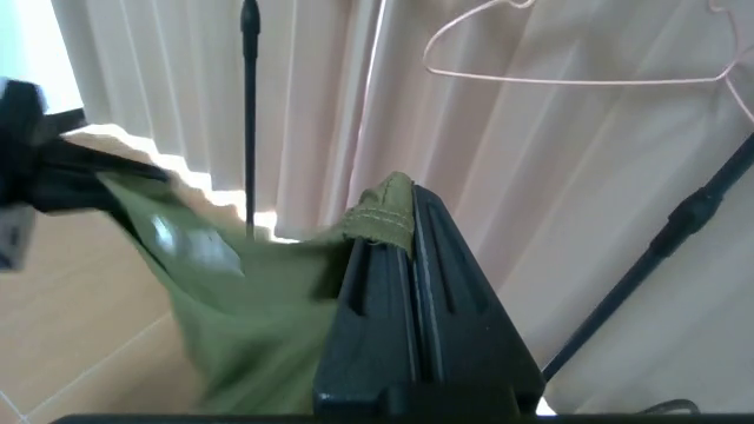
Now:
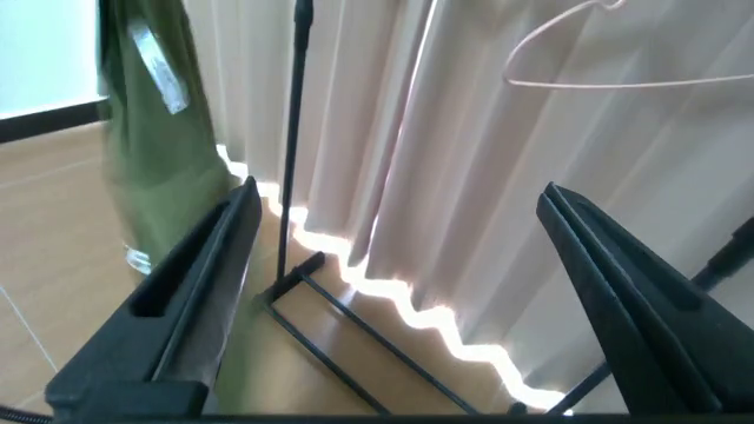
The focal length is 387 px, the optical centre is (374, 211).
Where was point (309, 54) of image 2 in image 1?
[259, 63]
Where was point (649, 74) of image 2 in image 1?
[590, 65]
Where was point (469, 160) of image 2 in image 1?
[430, 156]
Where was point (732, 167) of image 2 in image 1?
[669, 149]
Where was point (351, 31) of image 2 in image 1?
[303, 34]
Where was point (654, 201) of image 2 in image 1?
[604, 185]
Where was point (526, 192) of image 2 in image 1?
[486, 183]
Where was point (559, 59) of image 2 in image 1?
[506, 54]
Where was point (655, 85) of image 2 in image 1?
[596, 75]
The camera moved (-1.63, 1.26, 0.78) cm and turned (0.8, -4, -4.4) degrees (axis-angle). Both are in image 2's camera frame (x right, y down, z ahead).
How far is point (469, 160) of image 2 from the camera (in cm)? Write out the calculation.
In image 1: (430, 156)
Lens distortion: small
With the camera's turn undone = (430, 156) rotated by (-0.8, 4, 4.4) degrees = (462, 166)
Shift in x = 462 - 469 = -7 px, too small to triangulate
Estimated depth ≈ 90.3 cm
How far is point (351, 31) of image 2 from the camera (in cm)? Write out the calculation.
In image 1: (303, 34)
Lens distortion: small
With the camera's turn undone = (303, 34) rotated by (-0.8, 4, 4.4) degrees = (344, 38)
Shift in x = 344 - 351 = -7 px, too small to triangulate
Estimated depth ≈ 88.9 cm
